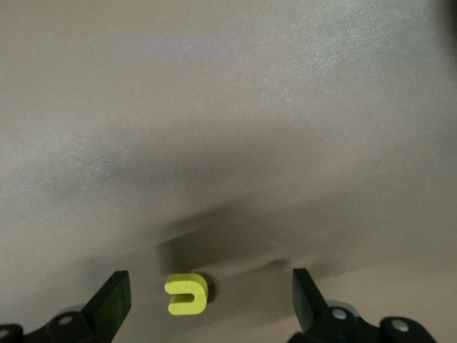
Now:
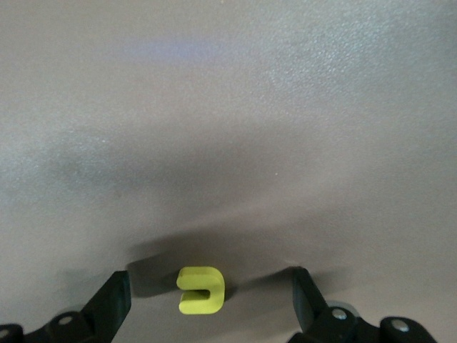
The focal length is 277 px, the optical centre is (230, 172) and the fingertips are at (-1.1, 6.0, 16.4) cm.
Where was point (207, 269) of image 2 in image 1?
[191, 276]
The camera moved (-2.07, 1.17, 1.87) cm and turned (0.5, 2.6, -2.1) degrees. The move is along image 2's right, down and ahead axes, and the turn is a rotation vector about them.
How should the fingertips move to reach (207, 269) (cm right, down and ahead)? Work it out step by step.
In image 1: (191, 276)
Lens distortion: small
With the camera's turn undone = (191, 276) rotated by (-0.5, -2.6, 2.1) degrees = (174, 278)
Shift in x = 174 - 207 = -33 px
Pixels from centre = 174 - 230 = -56 px
Depth = (focal length * move right - pixels from centre * move ahead) / shift = (277 * (-2.07) - (-56) * 1.87) / (-33) = (-573.39 - (-104.72)) / (-33) = -468.67 / (-33) = 14.2 cm
Right of the camera = (x - centre x) * depth / focal length = (207 - 230) * 14.2 / 277 = -1.2 cm
Down from the camera = (y - centre y) * depth / focal length = (269 - 172) * 14.2 / 277 = 5.0 cm
From the fingertips = (right, down, depth) - fingertips = (-1.2, 5.0, 14.2) - (-1.1, 6.0, 16.4) = (-0.1, -1.0, -2.2) cm
Between the fingers? maybe
